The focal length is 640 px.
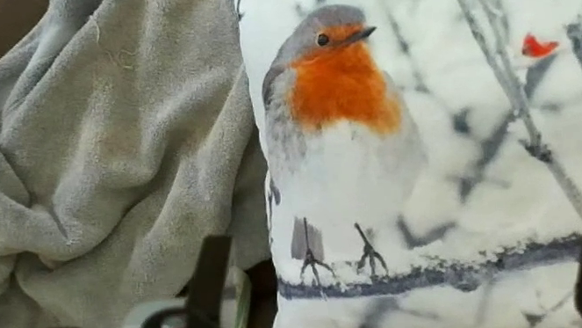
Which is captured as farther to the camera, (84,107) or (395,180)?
(84,107)

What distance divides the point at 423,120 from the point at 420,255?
9.7cm

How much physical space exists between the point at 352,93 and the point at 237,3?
5.39 inches

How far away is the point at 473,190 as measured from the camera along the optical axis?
0.43 metres

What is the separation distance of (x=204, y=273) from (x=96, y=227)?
0.54 metres

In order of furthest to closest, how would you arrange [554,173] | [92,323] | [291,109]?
[92,323] → [291,109] → [554,173]

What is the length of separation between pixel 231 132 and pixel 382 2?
241mm

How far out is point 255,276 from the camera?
0.69 metres

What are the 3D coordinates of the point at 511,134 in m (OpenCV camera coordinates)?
(0.142, -0.019, 0.417)

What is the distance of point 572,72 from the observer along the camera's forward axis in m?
0.40

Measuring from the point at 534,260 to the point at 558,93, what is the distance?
0.11m

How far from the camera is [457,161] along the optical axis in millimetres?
435

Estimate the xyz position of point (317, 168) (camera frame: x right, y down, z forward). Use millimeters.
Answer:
(20, 4, 495)

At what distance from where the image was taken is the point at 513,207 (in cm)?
42.6

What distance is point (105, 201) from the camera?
2.115 feet

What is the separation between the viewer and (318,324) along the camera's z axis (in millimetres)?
539

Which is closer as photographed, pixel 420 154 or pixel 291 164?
pixel 420 154

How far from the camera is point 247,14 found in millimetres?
521

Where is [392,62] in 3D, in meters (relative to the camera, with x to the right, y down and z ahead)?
(0.071, -0.070, 0.450)

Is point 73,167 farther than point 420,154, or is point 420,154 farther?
point 73,167

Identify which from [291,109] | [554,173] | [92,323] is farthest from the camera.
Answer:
[92,323]

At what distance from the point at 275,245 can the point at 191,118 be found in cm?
17.8

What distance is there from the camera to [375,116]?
460mm
